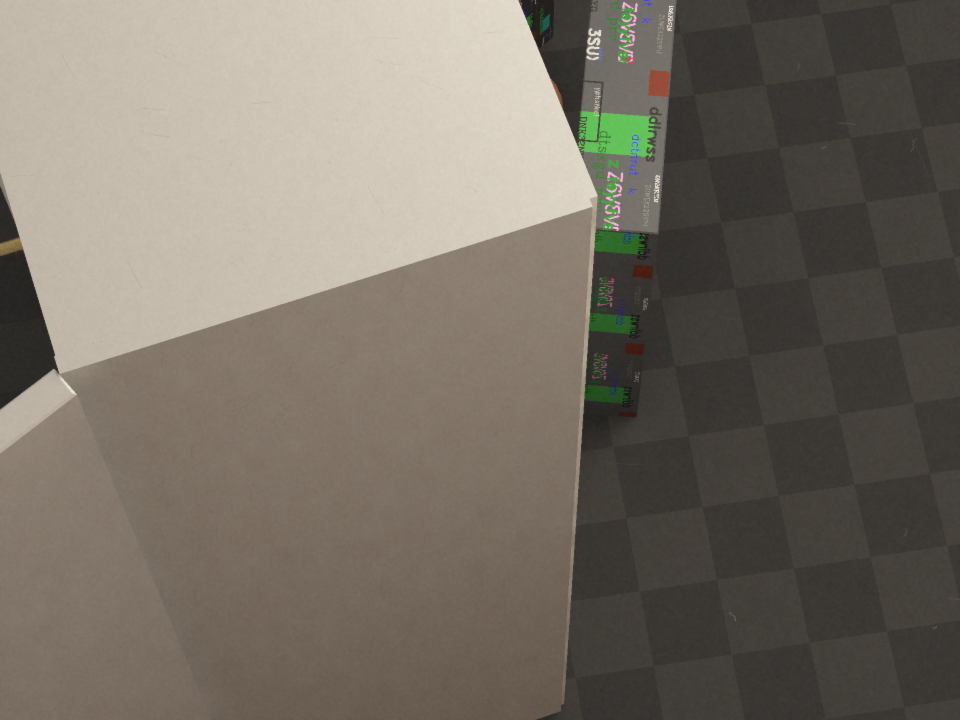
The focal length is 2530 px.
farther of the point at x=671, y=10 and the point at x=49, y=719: the point at x=671, y=10
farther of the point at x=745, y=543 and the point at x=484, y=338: the point at x=745, y=543
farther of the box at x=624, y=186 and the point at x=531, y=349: the box at x=624, y=186
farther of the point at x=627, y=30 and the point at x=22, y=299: the point at x=22, y=299
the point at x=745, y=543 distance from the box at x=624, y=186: 0.32 m
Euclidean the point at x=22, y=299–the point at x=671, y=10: 0.52 m
